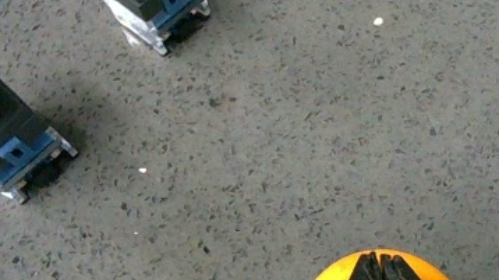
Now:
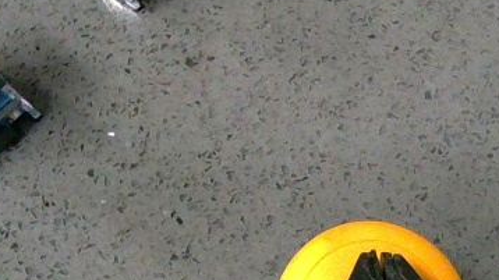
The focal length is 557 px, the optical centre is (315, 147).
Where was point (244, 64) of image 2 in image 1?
[263, 105]
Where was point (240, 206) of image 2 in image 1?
[262, 236]
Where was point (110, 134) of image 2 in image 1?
[141, 170]
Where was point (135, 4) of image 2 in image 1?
[163, 50]
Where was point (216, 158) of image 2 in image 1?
[239, 191]
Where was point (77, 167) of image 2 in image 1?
[111, 201]
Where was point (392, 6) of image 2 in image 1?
[398, 49]
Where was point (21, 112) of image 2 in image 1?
[61, 150]
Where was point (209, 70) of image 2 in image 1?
[231, 110]
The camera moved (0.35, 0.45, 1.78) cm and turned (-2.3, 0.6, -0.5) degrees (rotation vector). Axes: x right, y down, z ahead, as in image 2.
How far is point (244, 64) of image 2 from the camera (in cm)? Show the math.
Match in image 1: (263, 105)
Lens distortion: small
Without the rotation = (263, 105) rotated by (2.3, -0.6, 0.5) degrees = (257, 82)
Shift in y = 82 − 64 = 18 px
Pixels from centre = 82 − 147 = -65 px
Depth = (focal length × move down − pixels from centre × move ahead) / shift = (557 × 0.45 − (-65) × 1.78) / 18 = (250.65 − (-115.7)) / 18 = 366.35 / 18 = 20.4 cm
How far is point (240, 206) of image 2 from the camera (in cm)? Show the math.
Match in image 1: (262, 236)
Lens distortion: small
Without the rotation = (262, 236) rotated by (2.3, -0.6, 0.5) degrees = (256, 213)
Shift in x = 256 − 240 = 16 px
Pixels from centre = 256 − 315 = -59 px
Depth = (focal length × move right − pixels from centre × move ahead) / shift = (557 × 0.35 − (-59) × 1.78) / 16 = (194.95 − (-105.02)) / 16 = 299.97 / 16 = 18.7 cm
